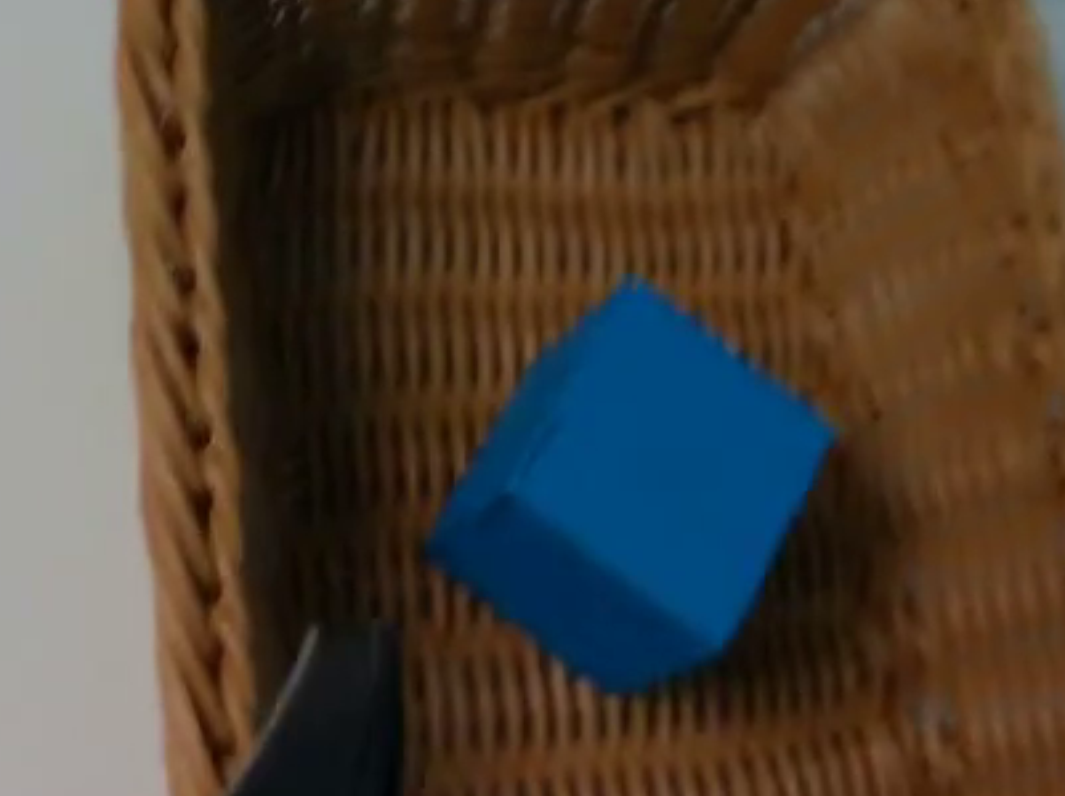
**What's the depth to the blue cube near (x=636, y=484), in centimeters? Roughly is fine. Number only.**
30

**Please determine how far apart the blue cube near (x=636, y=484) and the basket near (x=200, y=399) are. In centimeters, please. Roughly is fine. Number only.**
8

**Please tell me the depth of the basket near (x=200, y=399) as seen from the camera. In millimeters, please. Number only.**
281

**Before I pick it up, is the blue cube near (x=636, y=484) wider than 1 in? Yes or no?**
yes

